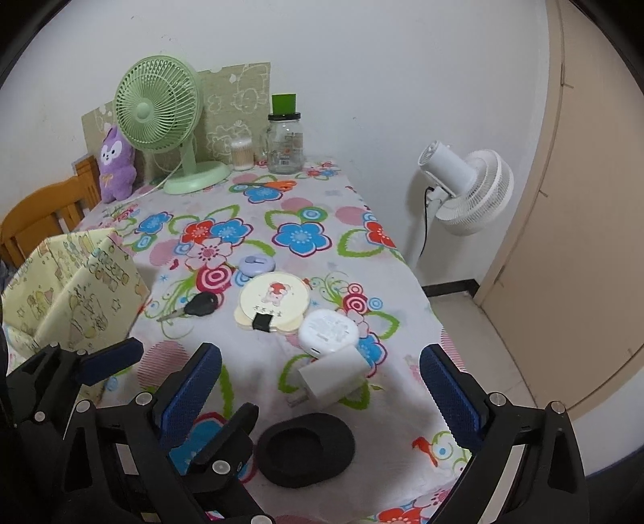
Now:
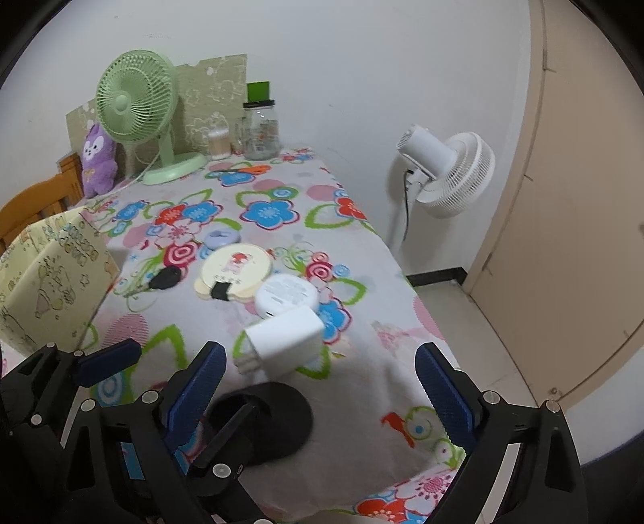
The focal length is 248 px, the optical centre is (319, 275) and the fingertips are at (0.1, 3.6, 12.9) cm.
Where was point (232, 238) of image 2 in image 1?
[268, 265]
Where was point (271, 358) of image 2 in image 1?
[320, 393]
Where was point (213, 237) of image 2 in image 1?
[249, 263]
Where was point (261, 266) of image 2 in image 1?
[300, 298]
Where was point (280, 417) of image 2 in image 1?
[327, 444]
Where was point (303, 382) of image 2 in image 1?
[345, 412]
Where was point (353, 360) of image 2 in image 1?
[389, 391]
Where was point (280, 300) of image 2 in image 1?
[325, 338]
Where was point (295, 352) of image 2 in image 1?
[340, 386]
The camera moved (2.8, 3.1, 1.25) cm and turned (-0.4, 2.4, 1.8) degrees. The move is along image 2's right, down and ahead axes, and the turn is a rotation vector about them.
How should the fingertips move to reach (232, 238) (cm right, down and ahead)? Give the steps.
In image 1: (268, 265)
Lens distortion: too large to triangulate
Estimated depth: about 26.8 cm
Right of the camera: about -9.9 cm
Down from the camera: about -4.3 cm
Offset = (right, down, depth) - fingertips = (-9.9, -4.3, 26.8) - (0.1, 3.6, 12.9) = (-10.0, -7.9, 13.9) cm
Is that point where the fingertips would close? no
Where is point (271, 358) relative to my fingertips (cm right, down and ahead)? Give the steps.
In image 1: (320, 393)
Lens distortion: too large to triangulate
Estimated depth: about 14.2 cm
Right of the camera: about -2.9 cm
Down from the camera: about 5.0 cm
Offset = (right, down, depth) - fingertips = (-2.9, 5.0, 14.2) - (0.1, 3.6, 12.9) = (-3.0, 1.4, 1.3) cm
Is that point where the fingertips would close? maybe
